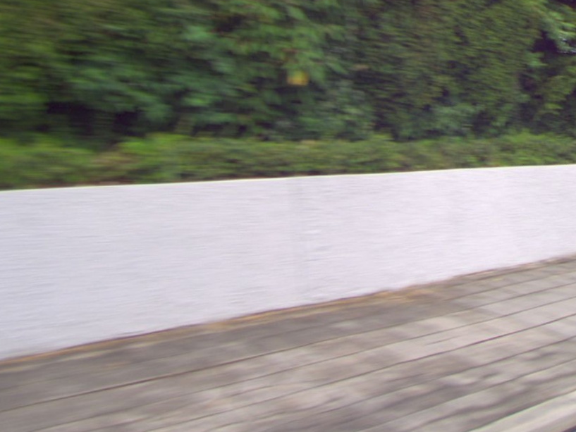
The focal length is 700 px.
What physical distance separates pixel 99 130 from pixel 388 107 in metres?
2.91

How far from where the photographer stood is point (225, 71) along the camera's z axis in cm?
575

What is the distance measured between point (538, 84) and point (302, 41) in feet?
12.9

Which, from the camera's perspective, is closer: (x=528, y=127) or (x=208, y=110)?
(x=208, y=110)

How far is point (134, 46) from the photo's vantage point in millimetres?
5276

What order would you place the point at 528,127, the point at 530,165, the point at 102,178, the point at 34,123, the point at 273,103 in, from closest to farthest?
1. the point at 102,178
2. the point at 34,123
3. the point at 273,103
4. the point at 530,165
5. the point at 528,127

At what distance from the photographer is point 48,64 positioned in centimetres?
506

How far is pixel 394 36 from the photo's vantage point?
6393 mm

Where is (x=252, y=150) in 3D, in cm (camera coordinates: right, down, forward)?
(-27, -51, 578)

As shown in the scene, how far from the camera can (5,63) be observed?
16.2 ft

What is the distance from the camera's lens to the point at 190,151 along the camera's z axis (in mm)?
5543

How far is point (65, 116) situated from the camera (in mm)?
5803

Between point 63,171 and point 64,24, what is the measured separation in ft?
3.20

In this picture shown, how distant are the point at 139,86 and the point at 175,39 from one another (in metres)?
0.50

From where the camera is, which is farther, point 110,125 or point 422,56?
point 422,56

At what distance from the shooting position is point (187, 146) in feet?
18.1

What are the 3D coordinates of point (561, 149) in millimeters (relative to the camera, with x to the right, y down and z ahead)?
(3199, -732, 7806)

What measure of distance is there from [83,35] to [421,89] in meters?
3.31

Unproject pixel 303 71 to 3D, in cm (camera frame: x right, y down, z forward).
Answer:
(14, -121, 609)

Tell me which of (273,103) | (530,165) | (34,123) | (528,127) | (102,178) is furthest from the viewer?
(528,127)

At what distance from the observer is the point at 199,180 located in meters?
5.41

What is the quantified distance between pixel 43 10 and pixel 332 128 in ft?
8.39

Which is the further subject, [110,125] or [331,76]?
[331,76]
